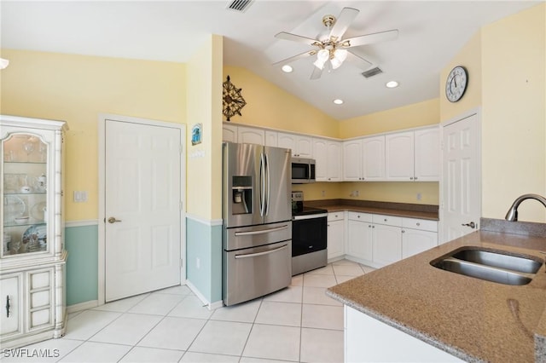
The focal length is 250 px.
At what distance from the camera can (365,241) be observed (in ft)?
13.3

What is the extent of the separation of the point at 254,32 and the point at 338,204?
3.44 metres

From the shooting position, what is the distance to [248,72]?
152 inches

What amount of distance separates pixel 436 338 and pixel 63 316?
9.78ft

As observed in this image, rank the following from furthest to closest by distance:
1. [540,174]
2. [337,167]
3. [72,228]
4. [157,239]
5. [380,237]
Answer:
[337,167], [380,237], [157,239], [72,228], [540,174]

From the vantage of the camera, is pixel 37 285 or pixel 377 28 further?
pixel 377 28

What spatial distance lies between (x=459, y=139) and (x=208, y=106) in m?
2.79

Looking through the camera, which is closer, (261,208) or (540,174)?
(540,174)

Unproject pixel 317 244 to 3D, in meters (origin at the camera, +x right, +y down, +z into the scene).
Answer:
(0.69, 0.96, 3.86)

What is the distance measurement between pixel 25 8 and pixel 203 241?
8.38 ft

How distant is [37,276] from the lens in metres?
2.18

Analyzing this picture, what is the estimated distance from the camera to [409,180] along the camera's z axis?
12.5ft

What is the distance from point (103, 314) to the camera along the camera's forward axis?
261 centimetres

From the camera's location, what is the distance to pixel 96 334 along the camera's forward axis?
7.42 feet

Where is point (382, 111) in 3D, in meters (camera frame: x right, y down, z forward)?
(1.94, -1.25, 4.46)

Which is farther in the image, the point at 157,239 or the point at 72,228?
the point at 157,239

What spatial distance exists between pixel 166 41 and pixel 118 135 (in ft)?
3.86

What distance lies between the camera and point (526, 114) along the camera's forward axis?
6.81ft

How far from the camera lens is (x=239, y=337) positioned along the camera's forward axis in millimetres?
2217

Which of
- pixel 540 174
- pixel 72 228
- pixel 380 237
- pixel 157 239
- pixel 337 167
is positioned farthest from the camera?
pixel 337 167

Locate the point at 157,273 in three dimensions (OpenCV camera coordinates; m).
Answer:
(-1.45, 1.15, 3.16)

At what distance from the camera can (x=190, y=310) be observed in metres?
2.68

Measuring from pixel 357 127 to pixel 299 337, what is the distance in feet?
12.5
